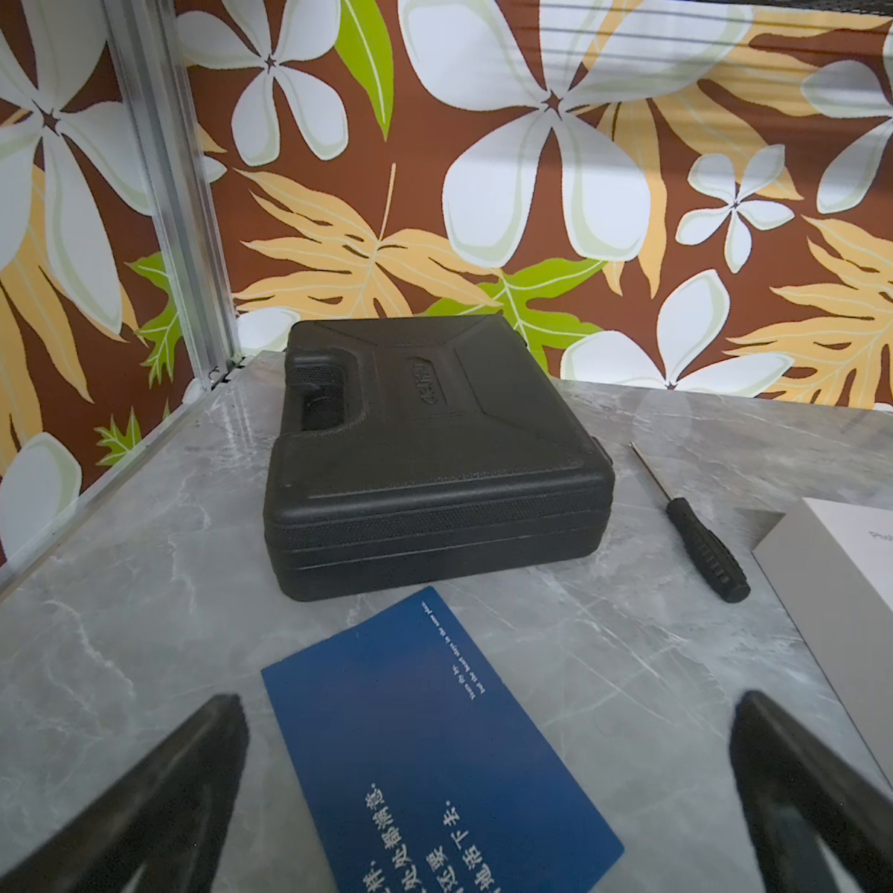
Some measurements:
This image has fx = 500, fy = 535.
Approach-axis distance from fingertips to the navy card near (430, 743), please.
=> 7.6 cm
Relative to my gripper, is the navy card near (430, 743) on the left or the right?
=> Left
